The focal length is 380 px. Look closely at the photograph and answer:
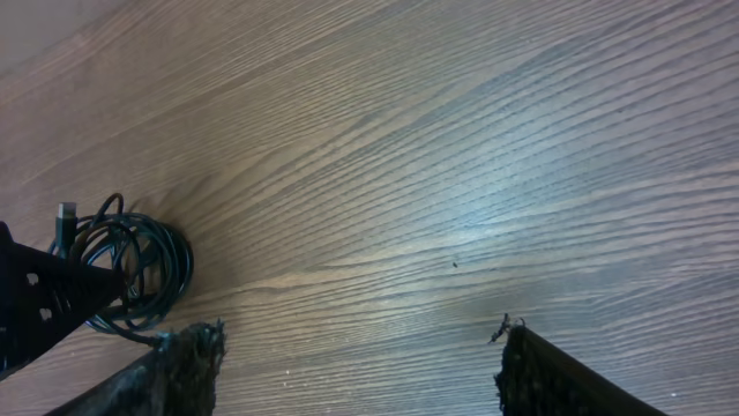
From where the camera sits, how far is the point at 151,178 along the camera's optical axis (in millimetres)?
411

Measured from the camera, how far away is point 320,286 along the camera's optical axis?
33.2 cm

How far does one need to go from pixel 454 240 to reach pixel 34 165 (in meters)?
0.537

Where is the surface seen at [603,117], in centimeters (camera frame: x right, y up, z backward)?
(17.6, 6.6, -27.6)

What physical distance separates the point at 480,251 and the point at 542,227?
0.048m

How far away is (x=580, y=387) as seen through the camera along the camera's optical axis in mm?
65

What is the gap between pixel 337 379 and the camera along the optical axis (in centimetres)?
31.7

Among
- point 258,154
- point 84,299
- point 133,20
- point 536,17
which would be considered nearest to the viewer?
point 84,299

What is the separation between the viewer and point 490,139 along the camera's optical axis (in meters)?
0.301

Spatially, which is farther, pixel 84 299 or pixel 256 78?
pixel 256 78

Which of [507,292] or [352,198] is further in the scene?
[352,198]

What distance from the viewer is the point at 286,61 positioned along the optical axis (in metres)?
0.373

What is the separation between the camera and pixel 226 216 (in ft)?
1.223

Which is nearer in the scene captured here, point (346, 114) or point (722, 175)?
point (722, 175)

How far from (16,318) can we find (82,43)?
0.437 metres

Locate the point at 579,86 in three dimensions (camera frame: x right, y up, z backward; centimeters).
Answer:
(16.3, 9.2, -28.4)

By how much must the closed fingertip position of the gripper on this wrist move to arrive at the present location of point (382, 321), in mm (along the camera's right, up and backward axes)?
(14, -61, -216)

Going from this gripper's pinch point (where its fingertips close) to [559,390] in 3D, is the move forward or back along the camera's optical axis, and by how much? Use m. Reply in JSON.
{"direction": "back", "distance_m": 0.024}

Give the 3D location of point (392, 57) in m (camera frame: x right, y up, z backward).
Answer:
(0.023, 0.134, -0.337)

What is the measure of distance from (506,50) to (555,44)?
3.7 centimetres

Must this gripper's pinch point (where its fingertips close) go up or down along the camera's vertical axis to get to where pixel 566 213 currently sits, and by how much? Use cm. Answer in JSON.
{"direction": "up", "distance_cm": 3.0}

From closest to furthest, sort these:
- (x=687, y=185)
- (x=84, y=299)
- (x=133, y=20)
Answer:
(x=84, y=299)
(x=687, y=185)
(x=133, y=20)

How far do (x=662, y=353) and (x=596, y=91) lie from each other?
189 mm

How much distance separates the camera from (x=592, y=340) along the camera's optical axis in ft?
0.859

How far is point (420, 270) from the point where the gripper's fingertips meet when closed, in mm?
217

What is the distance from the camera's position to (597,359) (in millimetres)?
259

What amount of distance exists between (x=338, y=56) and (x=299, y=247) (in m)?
0.184
